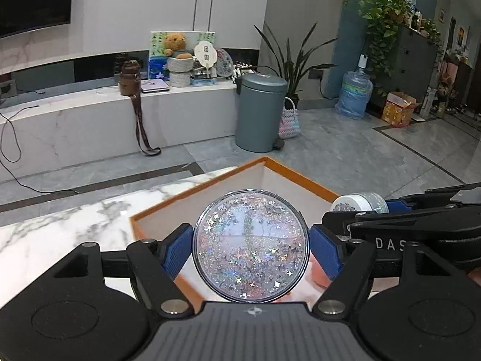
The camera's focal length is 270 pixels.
Q: Express, in the camera's frame, the shift needed to bring the grey bin at <260, 112> to the location of the round glitter disc at <251, 247>: left/right, up/down, forward/back. Report lengths in centimeters. Positive means left and down and forward.
A: 3.1, 31.5, -120.7
Q: Is the grey bin at <260, 112> too wide relative to a 50 cm gripper opening? Reply YES or NO.
A: NO.
Q: Is the round glitter disc to the right of the orange-rimmed white box at <167, 205> or to the left of it, in the image?
A: right
Q: Which way across the photo must the jar be dragged so that it reaches the grey bin at <260, 112>? Answer right or left.
A: left
Q: Tell me whether the grey bin at <260, 112> has to head closer to the camera or farther from the camera to reach the jar.
A: closer
Q: Which way in the image, up or down, should the robot move the grey bin at <260, 112> to put it at the jar?
A: down
Q: Tell me whether the orange-rimmed white box at <167, 205> needs to go down or up in the image to reach the grey bin at <260, 112>.
A: up
